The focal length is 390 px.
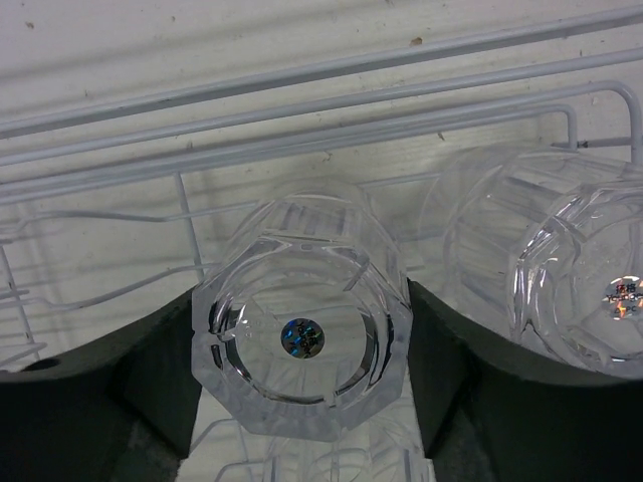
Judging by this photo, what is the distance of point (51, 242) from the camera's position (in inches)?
9.04

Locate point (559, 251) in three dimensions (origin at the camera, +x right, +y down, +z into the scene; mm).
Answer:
(61, 2, 103)

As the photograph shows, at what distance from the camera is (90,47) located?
0.668 feet

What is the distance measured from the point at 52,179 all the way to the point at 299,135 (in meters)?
0.145

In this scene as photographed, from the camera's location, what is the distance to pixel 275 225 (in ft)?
0.426

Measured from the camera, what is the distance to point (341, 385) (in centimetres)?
12.4

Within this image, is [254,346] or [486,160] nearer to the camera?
[254,346]

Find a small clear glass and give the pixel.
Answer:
[301, 332]

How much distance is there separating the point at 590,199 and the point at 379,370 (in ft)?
0.249

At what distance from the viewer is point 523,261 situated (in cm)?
10.9

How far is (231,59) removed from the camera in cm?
20.0

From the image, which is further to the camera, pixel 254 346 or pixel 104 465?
pixel 254 346

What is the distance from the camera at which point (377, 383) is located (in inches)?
4.85

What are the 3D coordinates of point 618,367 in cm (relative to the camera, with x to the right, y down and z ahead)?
(8.4, 3.5, 11.2)

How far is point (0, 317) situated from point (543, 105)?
1.112ft

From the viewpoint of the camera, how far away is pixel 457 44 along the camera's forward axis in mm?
192

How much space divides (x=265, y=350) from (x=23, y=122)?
7.94 inches

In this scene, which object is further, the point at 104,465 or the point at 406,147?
the point at 406,147
